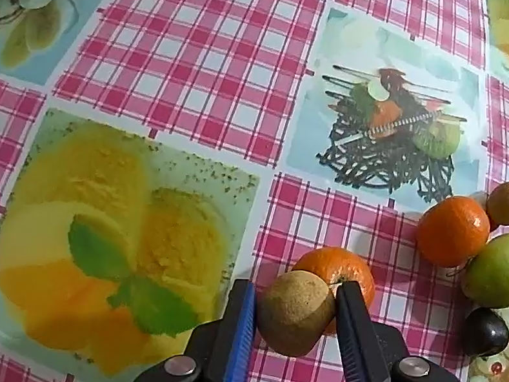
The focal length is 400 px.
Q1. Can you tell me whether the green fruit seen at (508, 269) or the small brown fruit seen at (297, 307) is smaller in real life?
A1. The small brown fruit.

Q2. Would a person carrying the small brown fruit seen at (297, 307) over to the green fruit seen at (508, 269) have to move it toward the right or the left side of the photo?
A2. Right.

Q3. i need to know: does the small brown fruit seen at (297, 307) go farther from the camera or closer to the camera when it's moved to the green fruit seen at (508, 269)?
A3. Farther.

